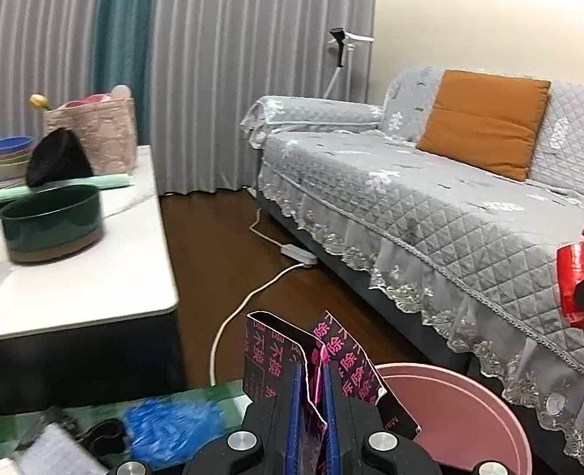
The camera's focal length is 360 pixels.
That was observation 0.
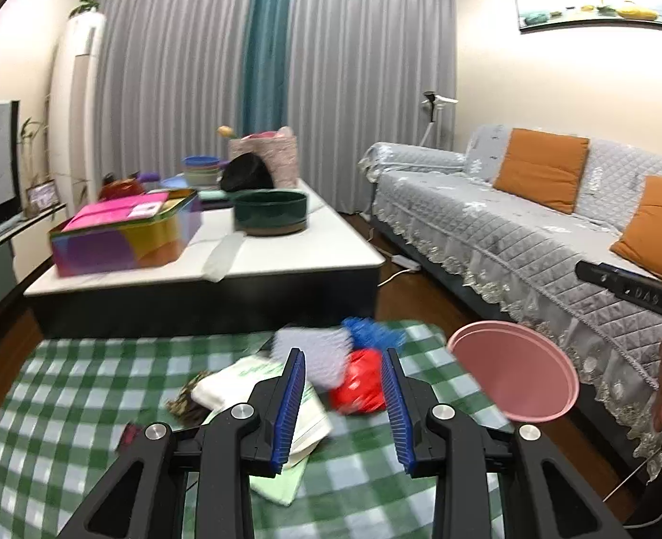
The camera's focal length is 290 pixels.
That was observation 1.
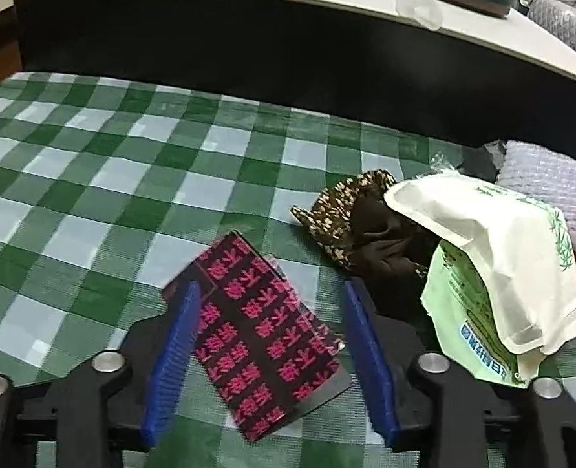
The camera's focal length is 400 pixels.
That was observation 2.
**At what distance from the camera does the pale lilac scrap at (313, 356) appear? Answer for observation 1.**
0.296 metres

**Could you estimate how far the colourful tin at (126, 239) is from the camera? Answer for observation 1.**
0.338 metres

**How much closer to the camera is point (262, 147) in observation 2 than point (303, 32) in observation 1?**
1.398 metres

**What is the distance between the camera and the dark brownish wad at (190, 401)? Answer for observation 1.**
0.245 metres

